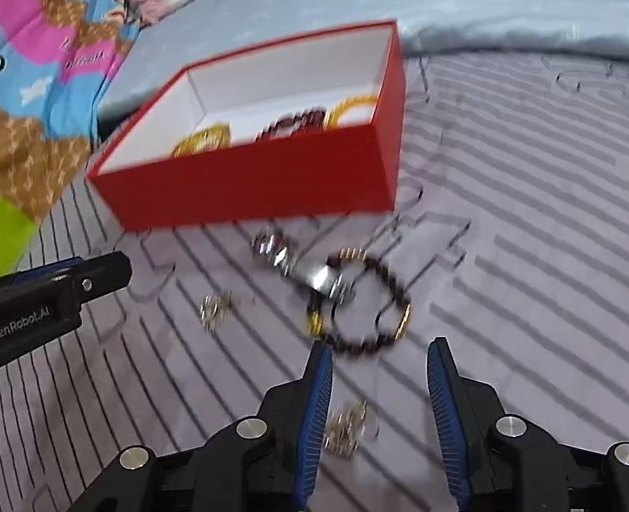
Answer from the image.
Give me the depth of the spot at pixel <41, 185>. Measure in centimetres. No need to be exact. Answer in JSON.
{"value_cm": 48}

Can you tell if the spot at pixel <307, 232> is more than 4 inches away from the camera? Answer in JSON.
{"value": true}

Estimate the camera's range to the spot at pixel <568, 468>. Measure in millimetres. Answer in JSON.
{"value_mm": 60}

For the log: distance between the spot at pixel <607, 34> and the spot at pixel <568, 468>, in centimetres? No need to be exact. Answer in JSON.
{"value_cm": 44}

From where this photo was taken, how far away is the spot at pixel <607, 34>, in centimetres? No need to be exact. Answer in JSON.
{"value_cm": 29}

